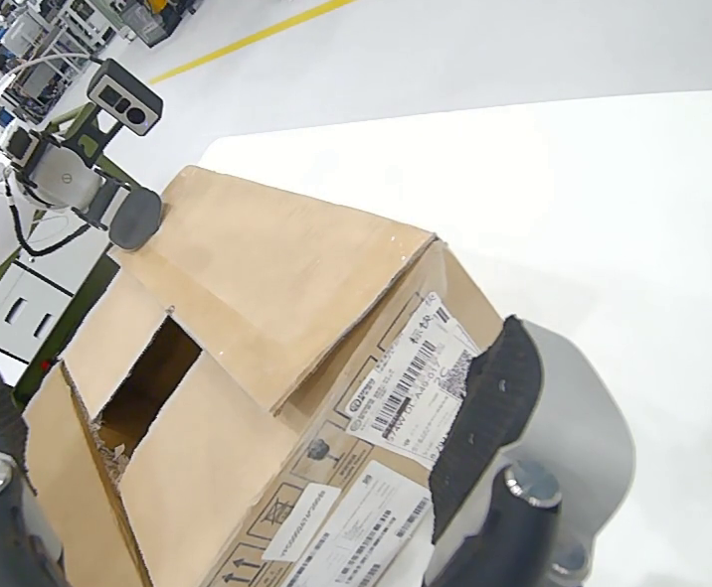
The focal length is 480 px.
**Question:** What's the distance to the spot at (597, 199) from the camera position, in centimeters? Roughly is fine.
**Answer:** Approximately 39 centimeters

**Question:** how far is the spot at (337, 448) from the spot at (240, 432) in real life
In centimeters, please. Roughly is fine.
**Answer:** Approximately 5 centimeters

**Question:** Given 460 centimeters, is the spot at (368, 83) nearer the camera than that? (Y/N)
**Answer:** Y

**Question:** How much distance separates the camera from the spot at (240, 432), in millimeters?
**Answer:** Approximately 245 millimeters

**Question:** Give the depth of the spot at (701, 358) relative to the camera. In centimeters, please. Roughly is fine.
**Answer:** Approximately 30 centimeters

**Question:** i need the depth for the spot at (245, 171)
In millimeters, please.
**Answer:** Approximately 726 millimeters

